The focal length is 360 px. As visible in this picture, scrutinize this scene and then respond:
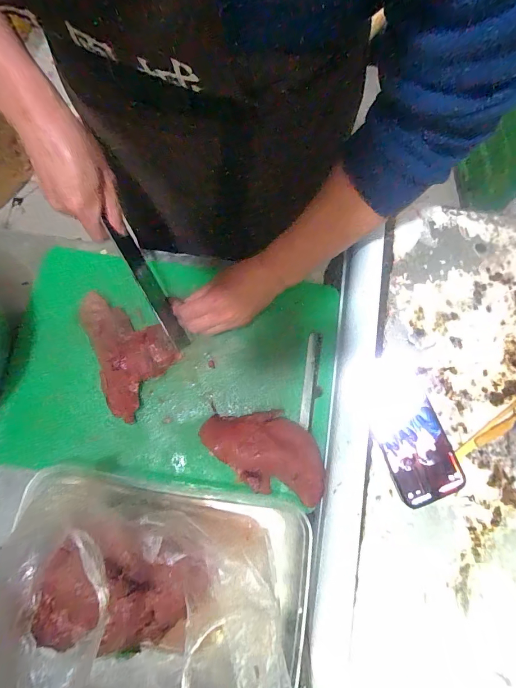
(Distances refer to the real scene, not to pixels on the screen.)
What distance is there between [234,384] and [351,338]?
17.7 centimetres

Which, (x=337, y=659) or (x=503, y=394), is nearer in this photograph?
(x=337, y=659)

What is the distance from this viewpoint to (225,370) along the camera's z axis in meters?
0.530

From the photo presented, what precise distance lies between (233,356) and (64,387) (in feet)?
0.808

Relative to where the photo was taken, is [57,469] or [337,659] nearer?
[337,659]

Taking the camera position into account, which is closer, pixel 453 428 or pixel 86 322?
pixel 453 428

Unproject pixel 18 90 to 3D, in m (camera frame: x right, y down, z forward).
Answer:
(-0.229, -0.242, 0.337)

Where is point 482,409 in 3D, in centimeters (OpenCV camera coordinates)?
(27.9, 8.0, 45.2)

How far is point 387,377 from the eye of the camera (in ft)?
1.484

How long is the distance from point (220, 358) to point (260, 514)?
0.731ft

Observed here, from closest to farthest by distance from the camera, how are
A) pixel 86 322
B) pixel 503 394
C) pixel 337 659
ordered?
pixel 337 659, pixel 503 394, pixel 86 322

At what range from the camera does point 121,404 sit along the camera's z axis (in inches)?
19.58

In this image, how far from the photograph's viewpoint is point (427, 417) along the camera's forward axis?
0.439 metres

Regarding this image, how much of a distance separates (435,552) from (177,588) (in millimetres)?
304

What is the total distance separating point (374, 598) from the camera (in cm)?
41.1

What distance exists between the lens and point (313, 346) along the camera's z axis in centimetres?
54.1

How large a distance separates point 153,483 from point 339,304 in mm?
361

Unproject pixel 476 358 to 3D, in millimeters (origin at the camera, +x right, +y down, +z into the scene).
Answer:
(281, 17, 465)

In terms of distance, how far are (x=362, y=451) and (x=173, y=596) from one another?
28.3cm

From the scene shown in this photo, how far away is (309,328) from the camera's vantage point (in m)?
0.542

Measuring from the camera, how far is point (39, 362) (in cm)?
52.6

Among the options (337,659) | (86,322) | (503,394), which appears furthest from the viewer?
(86,322)

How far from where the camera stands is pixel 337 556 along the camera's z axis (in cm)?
43.2
